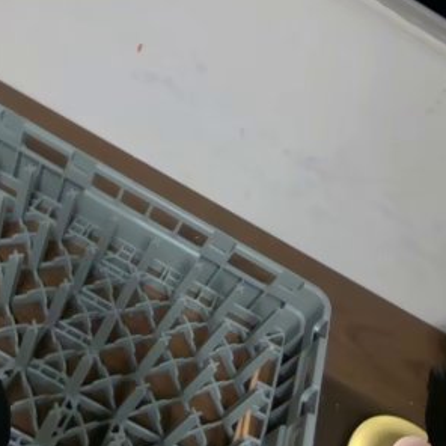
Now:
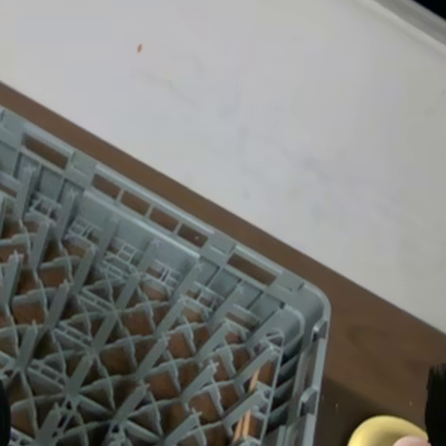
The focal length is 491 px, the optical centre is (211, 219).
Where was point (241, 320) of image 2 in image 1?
[242, 319]
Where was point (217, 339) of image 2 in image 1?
[217, 339]
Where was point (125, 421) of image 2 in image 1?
[125, 420]
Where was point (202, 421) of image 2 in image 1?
[202, 420]
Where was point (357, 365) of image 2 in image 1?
[358, 364]
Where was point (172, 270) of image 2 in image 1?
[172, 269]
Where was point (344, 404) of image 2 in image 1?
[344, 404]
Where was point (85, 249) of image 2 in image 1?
[85, 248]
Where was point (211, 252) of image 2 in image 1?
[211, 251]
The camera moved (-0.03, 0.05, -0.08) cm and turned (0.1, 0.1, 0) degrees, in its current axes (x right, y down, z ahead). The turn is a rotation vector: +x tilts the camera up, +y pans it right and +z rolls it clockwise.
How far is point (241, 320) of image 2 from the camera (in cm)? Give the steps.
Match in image 1: (242, 319)
Lens distortion: small
With the camera's turn undone = (242, 319) rotated by (-0.1, -0.1, 0) degrees = (241, 320)
Shift in x = 241 - 241 = 0 px, too small to triangulate
Depth by eye ≈ 61.6 cm
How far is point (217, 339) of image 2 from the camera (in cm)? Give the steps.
Match in image 1: (217, 339)
Lens distortion: small
With the camera's turn undone = (217, 339) rotated by (-0.1, -0.1, 0) degrees = (216, 340)
Shift in x = 216 - 217 = -1 px, too small to triangulate
Depth by eye ≈ 57.5 cm
